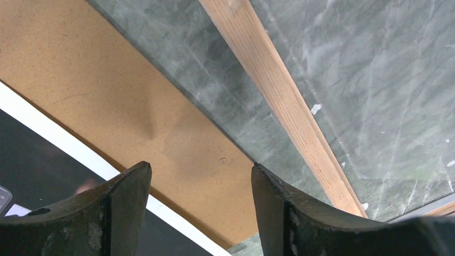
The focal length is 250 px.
the brown backing board at <43, 41> side relative to gripper (left/right)	left
fingertip advance needed to reach the brown backing board at <43, 41>	3.8 centimetres
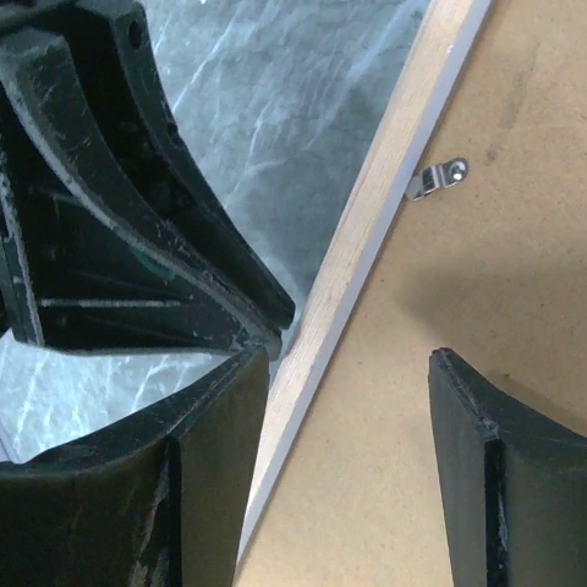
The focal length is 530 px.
the board at <390, 174> side relative to gripper (left/right)	right
fingertip advance needed to reach the metal clip at <444, 174>	5.1 centimetres
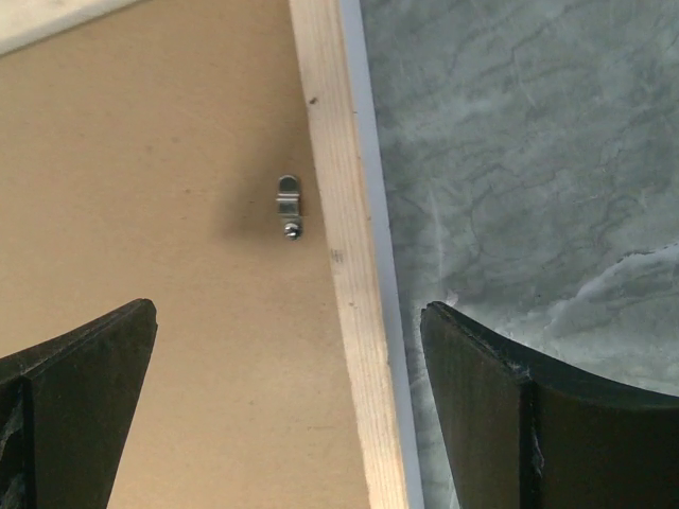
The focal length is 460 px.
fingertip advance needed to reach the metal clip at <289, 185>	4.5 centimetres
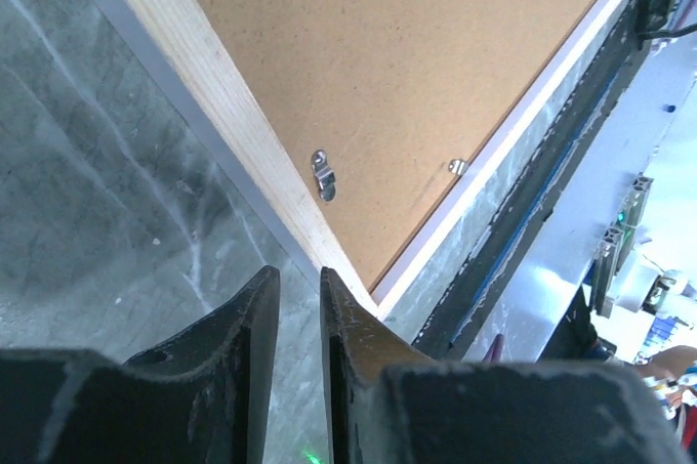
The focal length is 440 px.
fingertip advance needed to reach the metal clip at <325, 177>	4.5 centimetres
